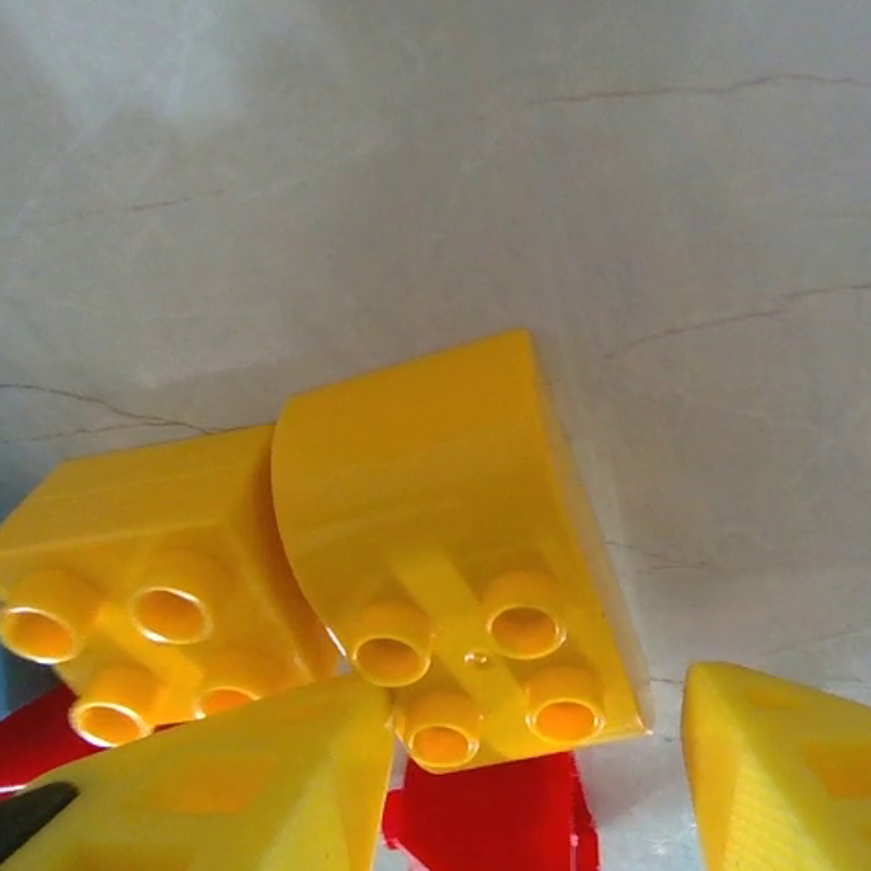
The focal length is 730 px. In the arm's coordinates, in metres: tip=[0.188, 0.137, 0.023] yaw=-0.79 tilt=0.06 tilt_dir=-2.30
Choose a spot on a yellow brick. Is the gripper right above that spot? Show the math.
Yellow brick: at (442, 541)
Going straight down, the gripper lands at: (534, 703)
Offset right in the image ≈ -0.009 m
Offset up in the image ≈ 0.029 m
Image right, in the arm's axes = (cos(yaw), sin(yaw)) = (cos(-0.79), sin(-0.79)) = (0.704, -0.710)
Image up, in the arm's axes = (-sin(yaw), cos(yaw)) = (0.710, 0.704)
Move = offset right · image right + offset up · image up = -0.009 · (0.704, -0.710) + 0.029 · (0.710, 0.704) = (0.014, 0.027) m
Target = tip + move = (0.188, 0.137) + (0.014, 0.027) = (0.202, 0.164) m
Length of the move = √(0.014² + 0.027²) = 0.030 m
Lined up (within 0.02 m)? 0.030 ≥ 0.02, so no
